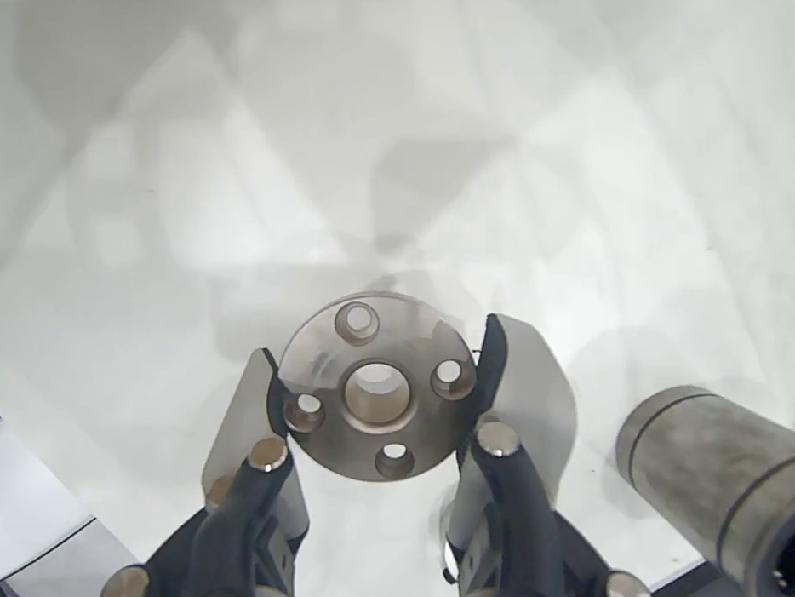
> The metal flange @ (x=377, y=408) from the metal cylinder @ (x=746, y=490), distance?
approx 11.1cm
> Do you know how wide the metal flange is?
The metal flange: about 5.0cm.
